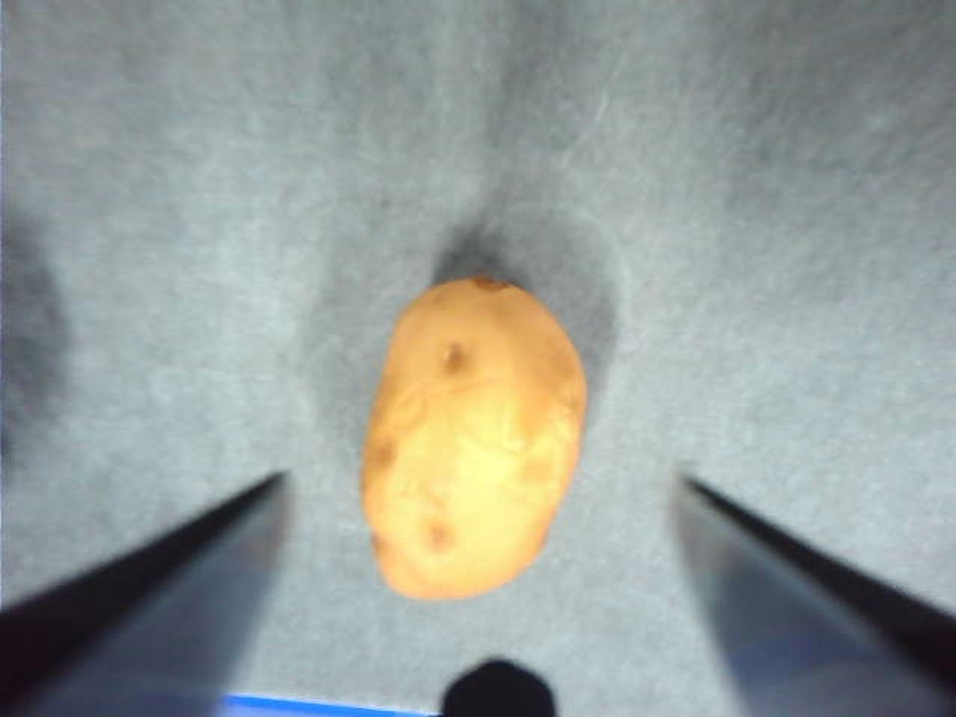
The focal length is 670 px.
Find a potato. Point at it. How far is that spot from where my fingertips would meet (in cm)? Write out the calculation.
Where the fingertips would meet: at (489, 486), depth ~ 13.4 cm
Potato: at (472, 444), depth ~ 16.4 cm
Forward = object depth - fingertip depth = 16.4 - 13.4 = 3.0 cm
Right of the fingertips ~ -0.4 cm
Down from the fingertips ~ -0.4 cm
Distance = sqrt(forward**2 + right**2 + down**2) = sqrt(3.0**2 + (-0.4)**2 + (-0.4)**2) = 3.1 cm
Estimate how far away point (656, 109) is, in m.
0.196
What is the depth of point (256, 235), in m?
0.213
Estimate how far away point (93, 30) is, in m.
0.198
